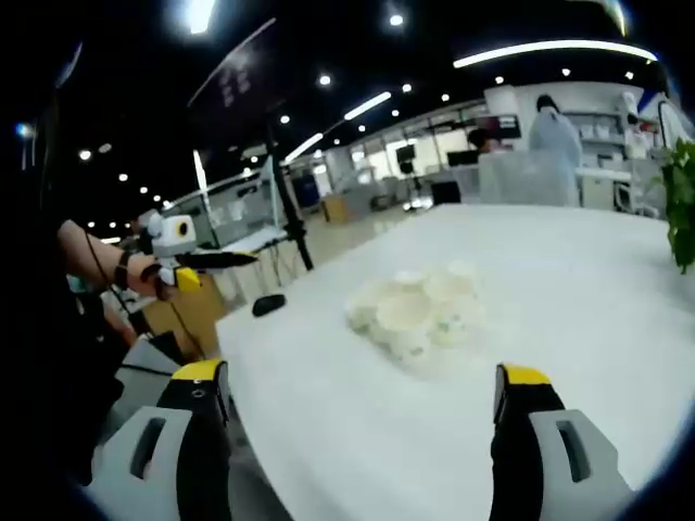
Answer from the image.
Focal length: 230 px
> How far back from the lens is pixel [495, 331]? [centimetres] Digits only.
28.9
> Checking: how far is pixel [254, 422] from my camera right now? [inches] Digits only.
9.4
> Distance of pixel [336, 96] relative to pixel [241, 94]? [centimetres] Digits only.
402.2
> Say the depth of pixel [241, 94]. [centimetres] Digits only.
52.2
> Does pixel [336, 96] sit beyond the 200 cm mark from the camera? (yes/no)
Yes
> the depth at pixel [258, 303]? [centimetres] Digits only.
55.3
